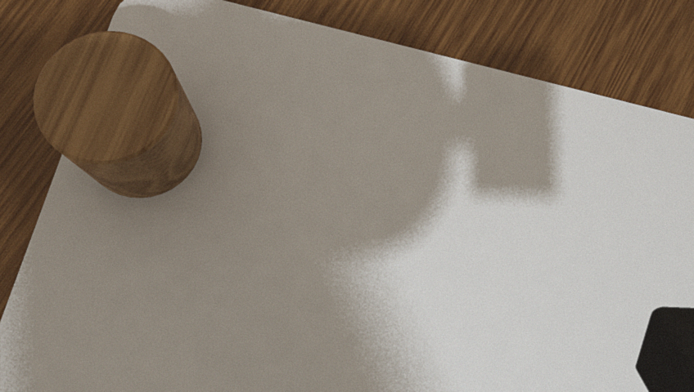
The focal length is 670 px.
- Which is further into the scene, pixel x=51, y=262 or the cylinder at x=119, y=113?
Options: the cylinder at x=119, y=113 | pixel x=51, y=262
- pixel x=51, y=262
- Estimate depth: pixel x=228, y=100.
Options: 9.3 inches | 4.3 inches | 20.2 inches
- 9.3 inches
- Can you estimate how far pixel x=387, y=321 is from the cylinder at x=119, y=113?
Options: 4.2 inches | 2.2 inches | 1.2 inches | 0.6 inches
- 4.2 inches
